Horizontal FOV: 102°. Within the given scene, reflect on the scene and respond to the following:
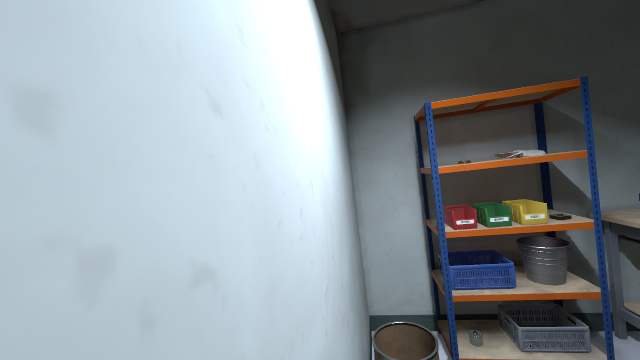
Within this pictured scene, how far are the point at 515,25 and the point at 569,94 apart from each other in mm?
652

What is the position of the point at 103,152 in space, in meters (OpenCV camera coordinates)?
(-0.133, -0.017, 0.159)

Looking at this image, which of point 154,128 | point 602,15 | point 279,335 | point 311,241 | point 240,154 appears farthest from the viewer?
point 602,15

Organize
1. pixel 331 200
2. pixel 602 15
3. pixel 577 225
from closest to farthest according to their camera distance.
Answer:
pixel 331 200 < pixel 577 225 < pixel 602 15

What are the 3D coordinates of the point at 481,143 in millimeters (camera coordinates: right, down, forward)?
(1275, -288, 2050)

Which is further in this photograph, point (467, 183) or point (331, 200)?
point (467, 183)

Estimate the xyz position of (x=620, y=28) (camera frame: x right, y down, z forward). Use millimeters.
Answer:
(2137, -1077, 1846)

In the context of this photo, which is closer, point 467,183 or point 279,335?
point 279,335

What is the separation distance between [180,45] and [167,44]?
0.02 metres

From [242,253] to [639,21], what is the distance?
9.951ft

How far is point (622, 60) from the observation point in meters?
1.85

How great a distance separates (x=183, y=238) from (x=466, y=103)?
204.0 cm

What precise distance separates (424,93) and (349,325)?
1.82 meters

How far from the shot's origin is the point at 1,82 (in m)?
0.12

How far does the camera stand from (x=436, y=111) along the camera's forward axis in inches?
77.61

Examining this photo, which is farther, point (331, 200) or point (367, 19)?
point (367, 19)

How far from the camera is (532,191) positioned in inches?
78.61

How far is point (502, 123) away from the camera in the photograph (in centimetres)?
201.5

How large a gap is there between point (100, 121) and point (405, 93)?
225.7 centimetres

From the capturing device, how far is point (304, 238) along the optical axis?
0.57m

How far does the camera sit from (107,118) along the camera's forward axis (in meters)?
0.16

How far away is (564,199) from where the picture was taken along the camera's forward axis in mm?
1959

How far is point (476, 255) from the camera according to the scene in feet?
6.53
